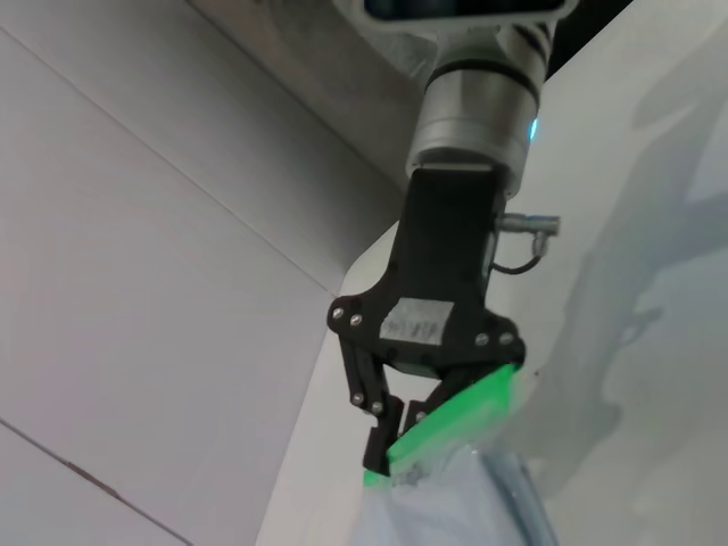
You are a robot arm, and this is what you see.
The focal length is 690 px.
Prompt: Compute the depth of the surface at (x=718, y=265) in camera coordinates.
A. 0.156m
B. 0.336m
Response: B

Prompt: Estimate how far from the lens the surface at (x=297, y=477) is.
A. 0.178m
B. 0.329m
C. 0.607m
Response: C

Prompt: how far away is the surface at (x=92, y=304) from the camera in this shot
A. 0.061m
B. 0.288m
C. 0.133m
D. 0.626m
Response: D

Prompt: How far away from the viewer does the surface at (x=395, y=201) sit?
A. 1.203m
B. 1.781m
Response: A

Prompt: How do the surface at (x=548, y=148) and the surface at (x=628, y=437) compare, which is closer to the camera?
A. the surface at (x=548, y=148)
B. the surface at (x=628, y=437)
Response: B

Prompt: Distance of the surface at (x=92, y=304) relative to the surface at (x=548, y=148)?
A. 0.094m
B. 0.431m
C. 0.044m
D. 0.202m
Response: B

